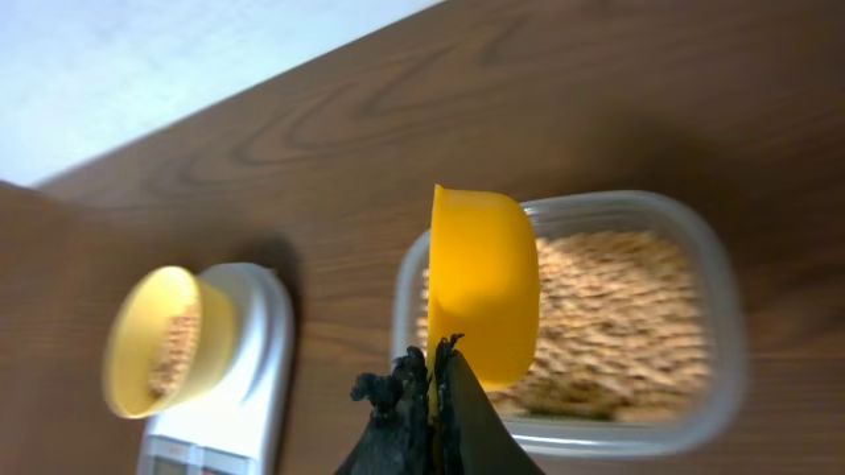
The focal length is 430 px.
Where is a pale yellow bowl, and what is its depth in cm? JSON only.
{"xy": [168, 290], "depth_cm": 38.3}
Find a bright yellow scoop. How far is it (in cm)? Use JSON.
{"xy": [482, 255], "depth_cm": 11.1}
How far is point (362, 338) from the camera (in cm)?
34.3
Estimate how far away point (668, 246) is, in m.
0.205
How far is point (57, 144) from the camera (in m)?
0.728
